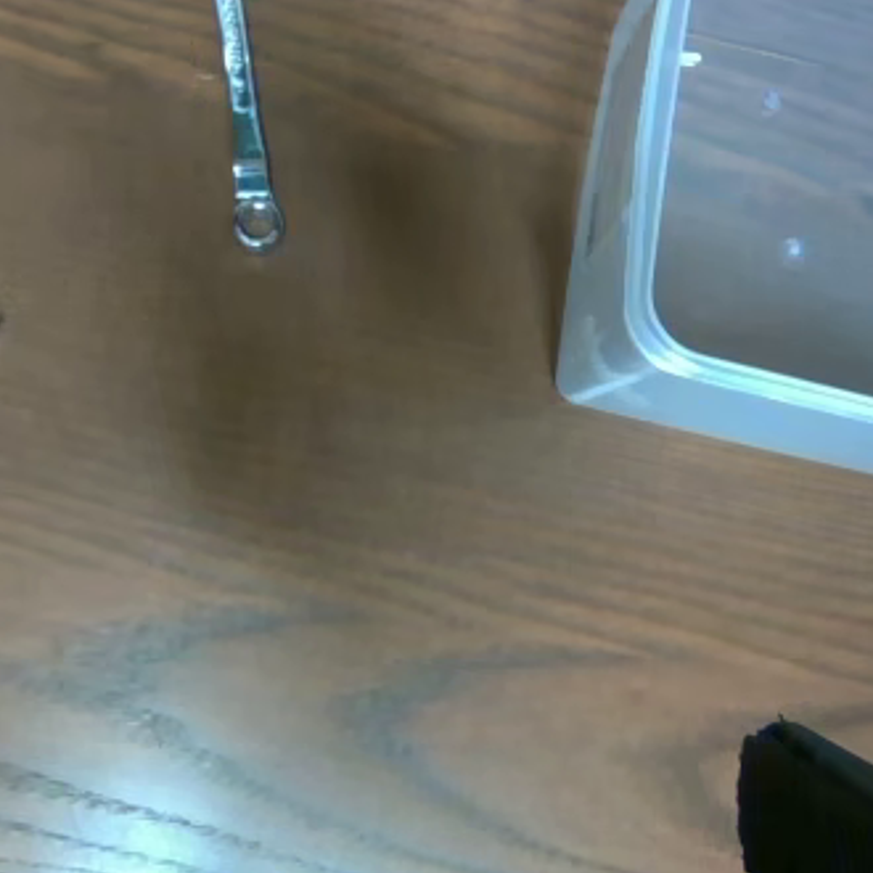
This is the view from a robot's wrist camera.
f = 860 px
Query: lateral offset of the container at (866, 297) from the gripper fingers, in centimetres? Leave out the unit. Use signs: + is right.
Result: 21.1
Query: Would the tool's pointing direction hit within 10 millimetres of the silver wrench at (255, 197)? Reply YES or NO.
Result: NO
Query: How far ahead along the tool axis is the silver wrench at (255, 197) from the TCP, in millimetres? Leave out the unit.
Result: 256
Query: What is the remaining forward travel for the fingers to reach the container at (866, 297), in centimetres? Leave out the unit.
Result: 25.4
